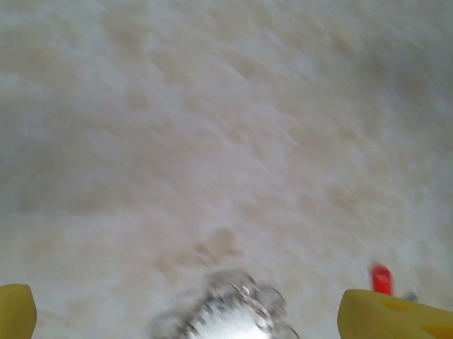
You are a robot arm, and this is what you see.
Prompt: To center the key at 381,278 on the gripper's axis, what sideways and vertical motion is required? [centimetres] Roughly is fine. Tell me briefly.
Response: It's 19 cm to the right and 16 cm down.

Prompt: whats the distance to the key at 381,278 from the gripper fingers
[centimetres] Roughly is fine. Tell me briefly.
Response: The key at 381,278 sits 31 cm from the gripper's fingertips.

